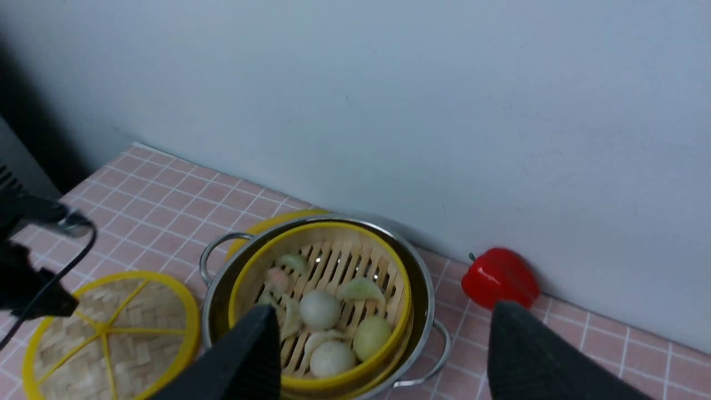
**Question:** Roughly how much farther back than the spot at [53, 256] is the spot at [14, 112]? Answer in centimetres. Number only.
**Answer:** 39.9

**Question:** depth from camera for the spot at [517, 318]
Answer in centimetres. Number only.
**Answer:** 10.3

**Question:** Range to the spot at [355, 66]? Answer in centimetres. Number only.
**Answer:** 56.6

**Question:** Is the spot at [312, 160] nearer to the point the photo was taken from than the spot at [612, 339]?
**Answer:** no

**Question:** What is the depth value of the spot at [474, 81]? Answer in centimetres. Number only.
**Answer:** 50.6

